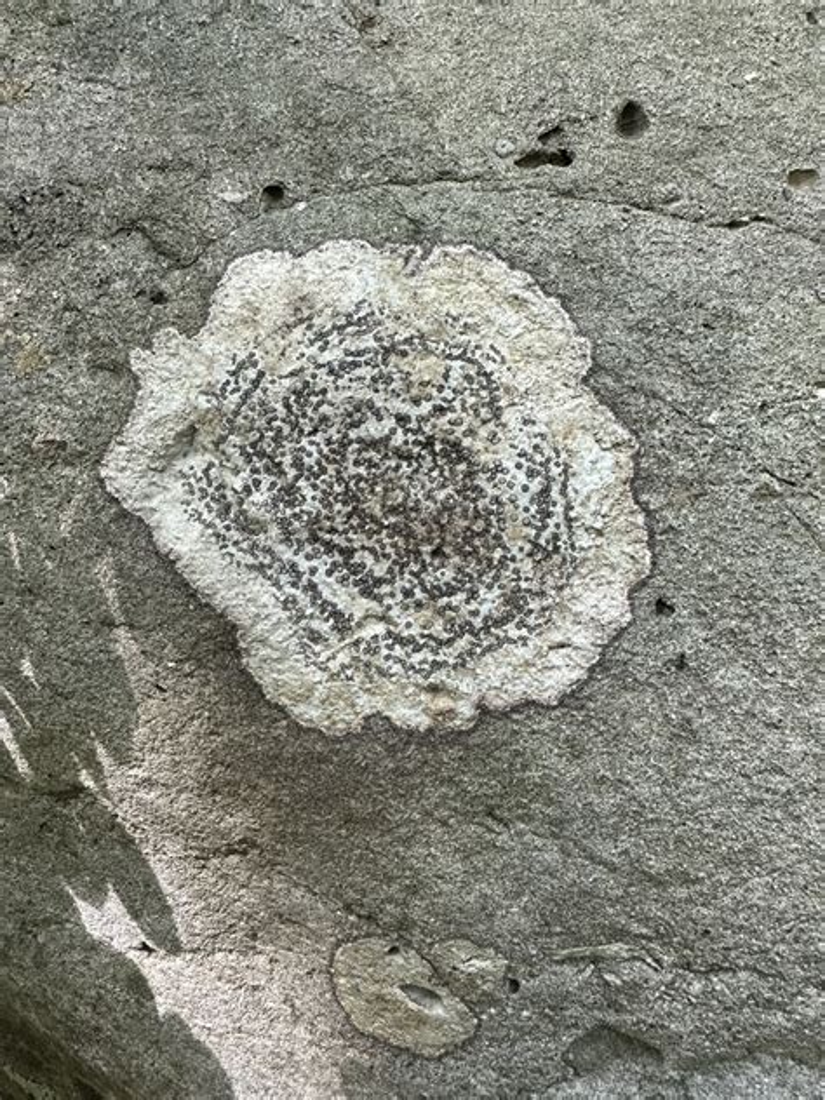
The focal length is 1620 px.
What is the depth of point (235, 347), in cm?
23.9
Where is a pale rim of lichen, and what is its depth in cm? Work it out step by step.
Location: (526, 350)
Edge pixels: (160, 335), (625, 622)
Size in pixels = √((625 - 160)² + (622 - 335)²) = 546 px
Physical size ≈ 8.0 cm
Distance = focal length × physical size / size in pixels = 1620 × 8.0 / 546 = 23.7 cm
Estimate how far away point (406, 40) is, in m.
0.24
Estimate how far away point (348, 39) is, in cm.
23.9
